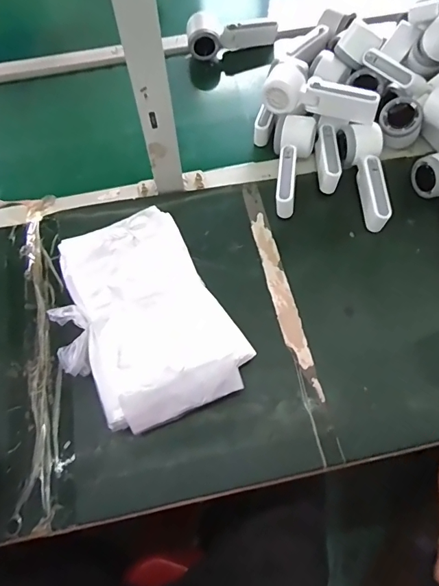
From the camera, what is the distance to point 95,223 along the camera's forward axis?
575 mm

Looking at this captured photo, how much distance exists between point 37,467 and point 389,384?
0.418 metres

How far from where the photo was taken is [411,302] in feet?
1.794

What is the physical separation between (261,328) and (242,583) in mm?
335

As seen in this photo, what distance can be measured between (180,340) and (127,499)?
0.179 meters

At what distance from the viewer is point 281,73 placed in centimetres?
61.7

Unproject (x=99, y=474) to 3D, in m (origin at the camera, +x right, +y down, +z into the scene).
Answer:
(-0.132, 0.200, 0.455)

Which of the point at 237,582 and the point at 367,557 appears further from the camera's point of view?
the point at 367,557

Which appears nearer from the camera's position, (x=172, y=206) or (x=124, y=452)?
(x=124, y=452)

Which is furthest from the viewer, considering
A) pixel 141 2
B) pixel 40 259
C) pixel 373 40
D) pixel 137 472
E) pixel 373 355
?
pixel 373 40

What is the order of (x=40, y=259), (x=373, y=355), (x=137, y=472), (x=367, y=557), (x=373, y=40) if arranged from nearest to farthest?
(x=137, y=472) < (x=373, y=355) < (x=40, y=259) < (x=373, y=40) < (x=367, y=557)

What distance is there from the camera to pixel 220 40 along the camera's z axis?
74.7cm

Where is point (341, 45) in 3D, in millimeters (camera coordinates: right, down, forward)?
(196, -395, 661)

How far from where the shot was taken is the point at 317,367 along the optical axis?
1.672 feet

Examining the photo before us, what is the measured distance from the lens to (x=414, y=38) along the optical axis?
656 mm

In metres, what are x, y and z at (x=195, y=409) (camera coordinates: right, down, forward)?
(-0.028, 0.133, 0.472)

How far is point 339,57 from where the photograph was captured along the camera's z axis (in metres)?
0.670

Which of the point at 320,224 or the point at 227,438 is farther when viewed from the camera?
the point at 320,224

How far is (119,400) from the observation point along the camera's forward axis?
44.7 centimetres

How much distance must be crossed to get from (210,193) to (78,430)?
1.208 ft

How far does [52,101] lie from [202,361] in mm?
646

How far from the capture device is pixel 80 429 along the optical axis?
0.474 m

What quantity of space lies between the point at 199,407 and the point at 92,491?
5.70 inches
